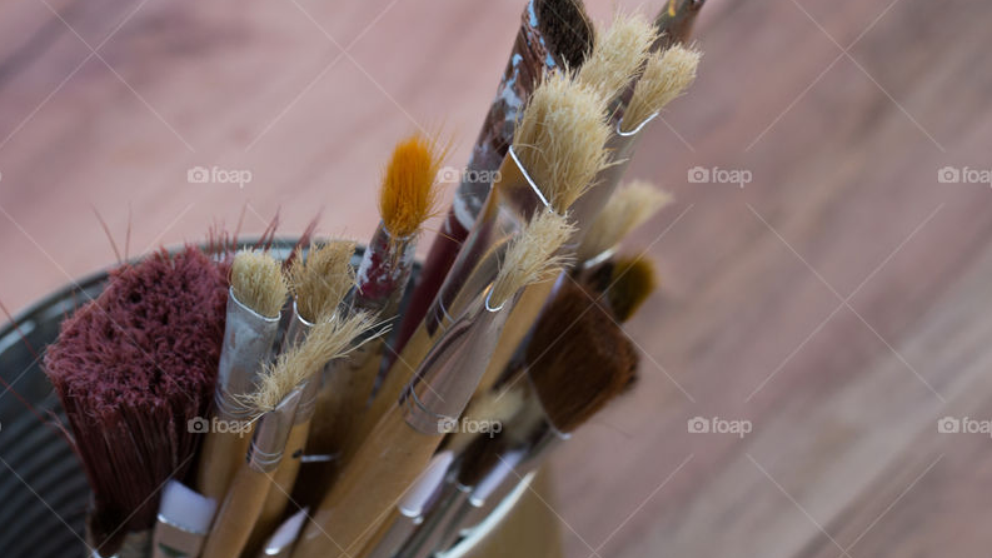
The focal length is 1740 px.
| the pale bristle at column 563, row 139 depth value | 27.5 cm |
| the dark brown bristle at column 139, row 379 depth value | 30.5 cm |
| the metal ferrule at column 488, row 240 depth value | 29.5 cm |
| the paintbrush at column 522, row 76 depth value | 31.0 cm |
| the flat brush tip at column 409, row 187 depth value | 29.8 cm |
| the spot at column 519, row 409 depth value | 33.7 cm |
